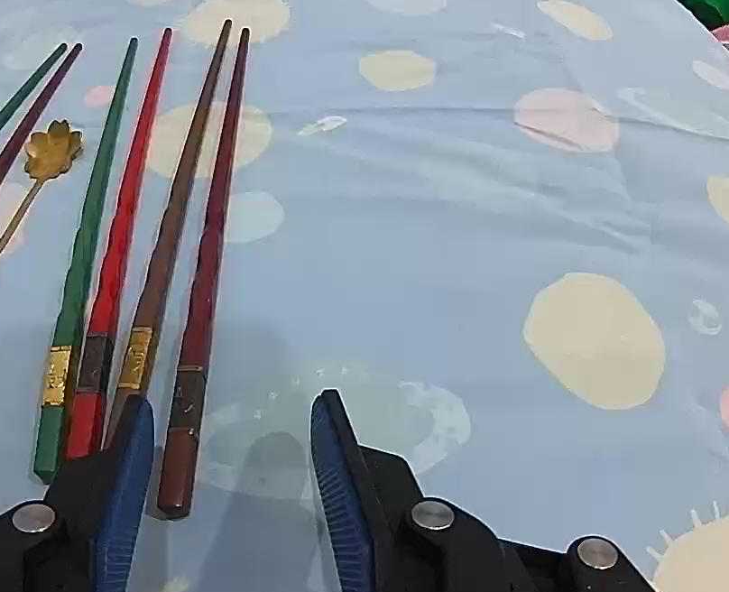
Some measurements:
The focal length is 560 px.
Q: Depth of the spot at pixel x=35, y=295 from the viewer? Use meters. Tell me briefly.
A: The depth of the spot at pixel x=35, y=295 is 0.160m.
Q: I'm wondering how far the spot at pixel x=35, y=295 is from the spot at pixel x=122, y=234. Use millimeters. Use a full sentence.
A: The segment joining the spot at pixel x=122, y=234 and the spot at pixel x=35, y=295 has a length of 36mm.
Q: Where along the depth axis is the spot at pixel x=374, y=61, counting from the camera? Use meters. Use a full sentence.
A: Along the camera's viewing axis, the spot at pixel x=374, y=61 is 0.244m out.
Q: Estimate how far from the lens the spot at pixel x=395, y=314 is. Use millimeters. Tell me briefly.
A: The depth of the spot at pixel x=395, y=314 is 161mm.
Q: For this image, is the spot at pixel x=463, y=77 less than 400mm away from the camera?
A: yep
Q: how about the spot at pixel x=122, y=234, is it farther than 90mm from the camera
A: yep
